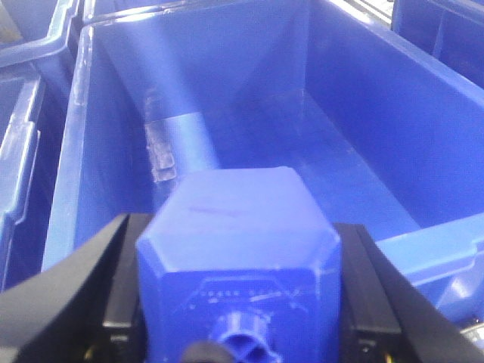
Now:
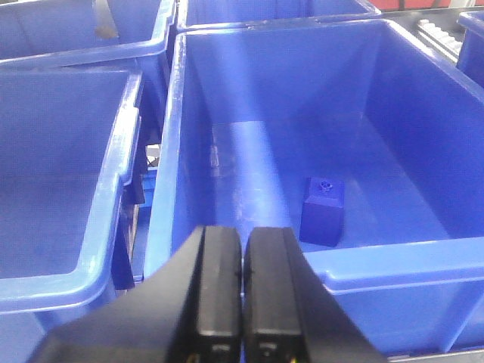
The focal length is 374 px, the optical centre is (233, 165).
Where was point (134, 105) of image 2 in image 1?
[30, 118]
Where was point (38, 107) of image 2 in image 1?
out of view
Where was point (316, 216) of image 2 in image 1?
hidden
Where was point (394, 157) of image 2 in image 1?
[340, 132]
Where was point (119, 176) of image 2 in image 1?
[6, 214]
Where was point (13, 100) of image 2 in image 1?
out of view
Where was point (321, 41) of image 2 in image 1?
[247, 17]
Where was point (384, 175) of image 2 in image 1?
[332, 153]
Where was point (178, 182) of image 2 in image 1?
[81, 211]
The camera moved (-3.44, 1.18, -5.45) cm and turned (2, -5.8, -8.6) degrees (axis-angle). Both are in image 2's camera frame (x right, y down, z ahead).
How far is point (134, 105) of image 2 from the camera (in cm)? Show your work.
Same point in image 1: (30, 118)
Lens distortion: small
Without the rotation = (30, 118) rotated by (-2, 5.8, 8.6) degrees = (85, 108)
Disparity in x = 85 - 134 = -49 px
Pixels from centre = 85 - 233 = -148 px
Depth = (focal length * move right - pixels from centre * move ahead) / disparity = (374 * (-3.44) - (-148) * (-5.45)) / (-49) = (-1286.56 - 806.6) / (-49) = -2093.16 / (-49) = 42.7 cm
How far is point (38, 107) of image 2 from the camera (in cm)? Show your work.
Same point in image 1: out of view, so can't triangulate
Depth ~ 51.7 cm
